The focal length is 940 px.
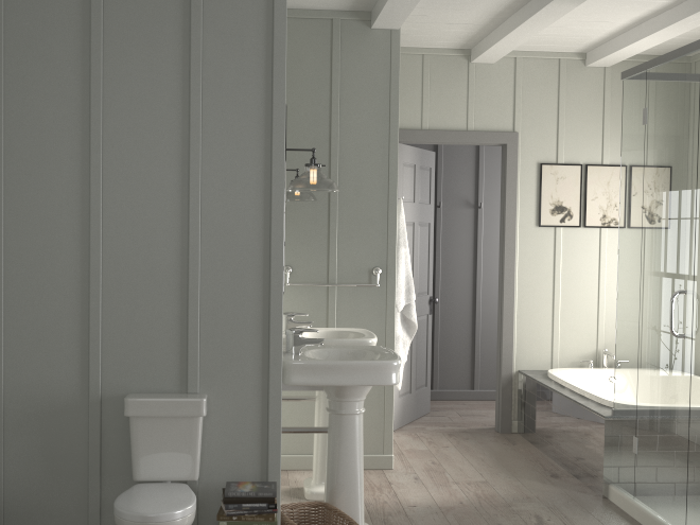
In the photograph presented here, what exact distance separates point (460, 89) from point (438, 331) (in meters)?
2.29

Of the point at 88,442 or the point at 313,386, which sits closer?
the point at 88,442

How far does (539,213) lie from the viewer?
6854 mm

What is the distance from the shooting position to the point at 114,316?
3.84m

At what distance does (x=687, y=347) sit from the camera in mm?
4365

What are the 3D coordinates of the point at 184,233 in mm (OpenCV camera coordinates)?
(-685, -118, 3854)

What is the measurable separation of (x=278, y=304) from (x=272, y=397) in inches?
15.2

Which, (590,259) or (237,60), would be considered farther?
(590,259)

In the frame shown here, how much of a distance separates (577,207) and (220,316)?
3.77 meters

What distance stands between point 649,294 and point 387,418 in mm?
1800

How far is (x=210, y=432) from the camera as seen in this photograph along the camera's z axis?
3893mm

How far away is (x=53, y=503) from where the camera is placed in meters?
3.84

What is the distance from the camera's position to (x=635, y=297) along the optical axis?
195 inches

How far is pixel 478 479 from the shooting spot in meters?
5.57

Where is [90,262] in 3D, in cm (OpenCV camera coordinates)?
(-106, 0, 381)

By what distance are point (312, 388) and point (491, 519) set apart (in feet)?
4.15

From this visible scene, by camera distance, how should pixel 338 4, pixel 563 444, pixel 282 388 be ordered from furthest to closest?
pixel 563 444, pixel 338 4, pixel 282 388

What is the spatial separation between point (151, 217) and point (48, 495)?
1.22 m

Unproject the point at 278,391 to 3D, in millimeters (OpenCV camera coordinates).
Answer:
(-300, 541, 3908)

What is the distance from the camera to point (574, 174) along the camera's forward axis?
687 cm

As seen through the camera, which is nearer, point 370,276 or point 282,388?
point 282,388

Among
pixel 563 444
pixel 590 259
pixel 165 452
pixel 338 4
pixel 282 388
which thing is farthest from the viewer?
pixel 590 259

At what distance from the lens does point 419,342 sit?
7.32 m
